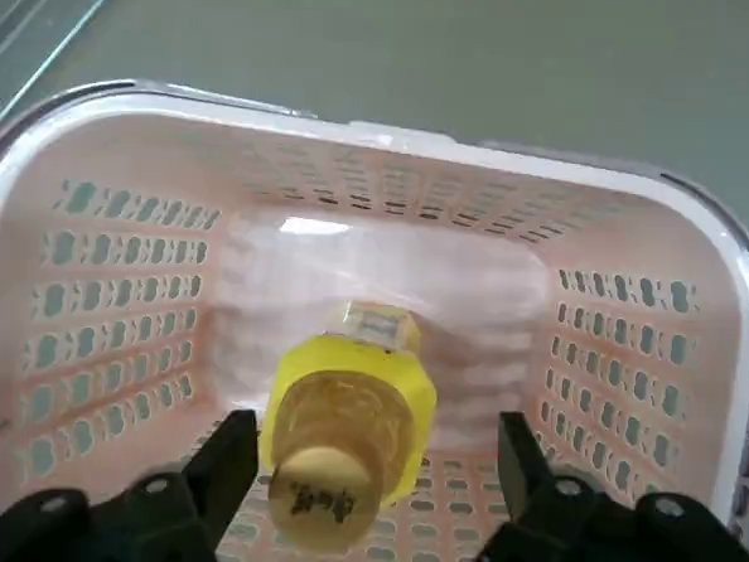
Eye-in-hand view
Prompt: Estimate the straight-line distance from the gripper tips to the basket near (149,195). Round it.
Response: 0.17m

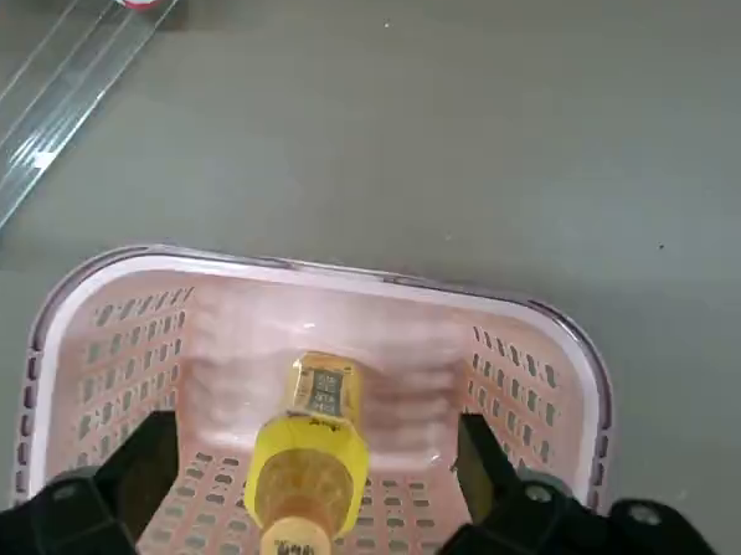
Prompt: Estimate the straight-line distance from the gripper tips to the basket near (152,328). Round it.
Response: 0.22m

